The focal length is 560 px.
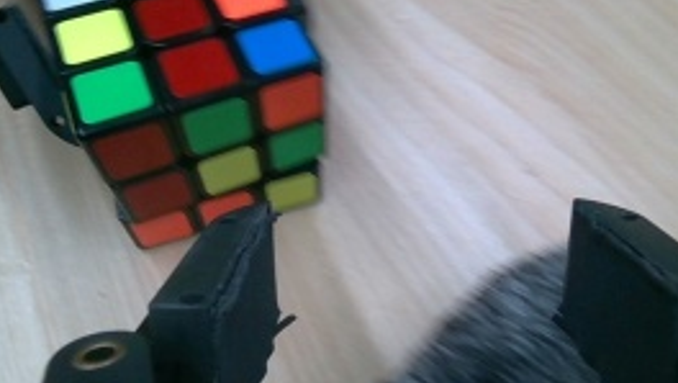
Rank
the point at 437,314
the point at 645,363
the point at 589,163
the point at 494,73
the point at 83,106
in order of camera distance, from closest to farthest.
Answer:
the point at 645,363 → the point at 83,106 → the point at 437,314 → the point at 589,163 → the point at 494,73

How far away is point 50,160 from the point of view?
7.14 inches

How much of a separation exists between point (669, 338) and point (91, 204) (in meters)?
0.158

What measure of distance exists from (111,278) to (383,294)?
7.7 centimetres

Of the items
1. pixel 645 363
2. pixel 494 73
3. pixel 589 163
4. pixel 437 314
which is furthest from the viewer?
pixel 494 73

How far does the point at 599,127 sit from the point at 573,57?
33 millimetres

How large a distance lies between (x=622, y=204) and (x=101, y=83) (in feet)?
0.511

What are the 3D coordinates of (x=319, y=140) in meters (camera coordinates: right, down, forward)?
(-0.005, -0.014, 0.154)

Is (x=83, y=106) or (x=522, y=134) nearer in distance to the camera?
(x=83, y=106)

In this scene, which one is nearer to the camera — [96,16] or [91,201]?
[96,16]

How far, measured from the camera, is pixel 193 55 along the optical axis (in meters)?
0.131

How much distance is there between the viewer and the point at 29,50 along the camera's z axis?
14.1 cm

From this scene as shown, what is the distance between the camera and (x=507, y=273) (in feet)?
0.433

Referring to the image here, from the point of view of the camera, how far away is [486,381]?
0.118 m

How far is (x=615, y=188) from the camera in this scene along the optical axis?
18.0 centimetres

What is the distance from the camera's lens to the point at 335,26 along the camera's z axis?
0.215m

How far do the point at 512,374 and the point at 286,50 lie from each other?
0.293ft

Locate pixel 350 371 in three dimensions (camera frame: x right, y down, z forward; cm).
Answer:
(0.3, 4.8, 14.8)

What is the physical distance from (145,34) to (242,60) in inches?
0.93

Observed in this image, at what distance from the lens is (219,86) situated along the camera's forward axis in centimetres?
12.8

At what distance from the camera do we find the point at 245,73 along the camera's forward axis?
0.129 metres

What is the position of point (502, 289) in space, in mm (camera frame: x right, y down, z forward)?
(38, 23, 129)
